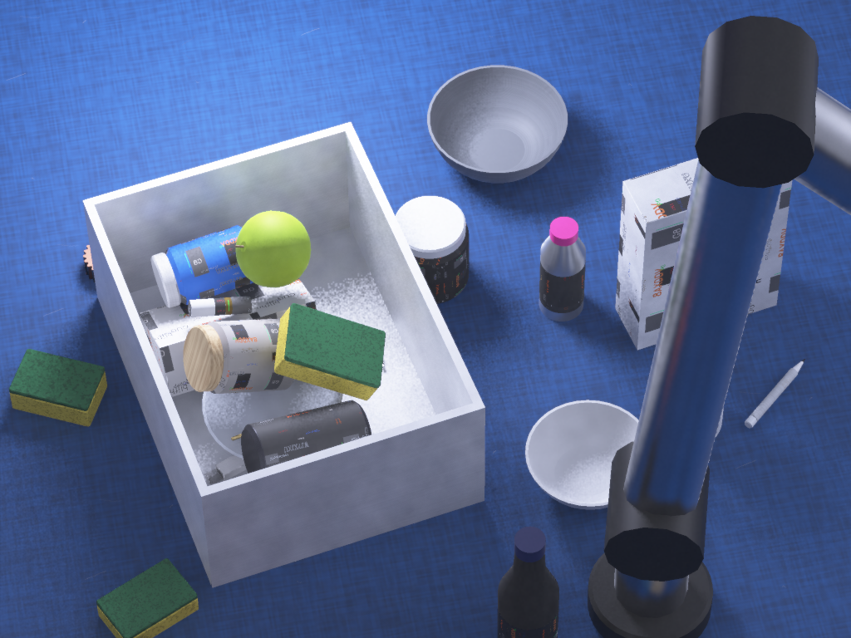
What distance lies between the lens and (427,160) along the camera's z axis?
3696 millimetres

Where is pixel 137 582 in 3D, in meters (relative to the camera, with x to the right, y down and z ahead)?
(-0.293, 0.269, 3.334)

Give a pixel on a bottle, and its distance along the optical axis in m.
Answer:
[562,272], 3.489 m

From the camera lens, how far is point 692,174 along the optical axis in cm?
339.5

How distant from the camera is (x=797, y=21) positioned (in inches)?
150.21

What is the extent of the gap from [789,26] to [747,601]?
0.843 m

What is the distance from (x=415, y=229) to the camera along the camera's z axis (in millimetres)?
3516

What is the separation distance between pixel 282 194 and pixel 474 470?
398 millimetres

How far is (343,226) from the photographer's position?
11.915ft

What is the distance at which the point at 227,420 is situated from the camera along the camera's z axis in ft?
11.243

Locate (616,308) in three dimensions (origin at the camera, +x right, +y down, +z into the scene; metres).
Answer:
(0.208, -0.011, 3.565)

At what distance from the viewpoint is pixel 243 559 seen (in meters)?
3.342

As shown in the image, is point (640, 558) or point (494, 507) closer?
point (640, 558)

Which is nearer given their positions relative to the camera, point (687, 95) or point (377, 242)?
point (377, 242)

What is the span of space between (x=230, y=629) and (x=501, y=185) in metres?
0.643

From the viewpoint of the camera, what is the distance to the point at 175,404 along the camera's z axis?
11.471ft

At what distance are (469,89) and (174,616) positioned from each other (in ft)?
2.452
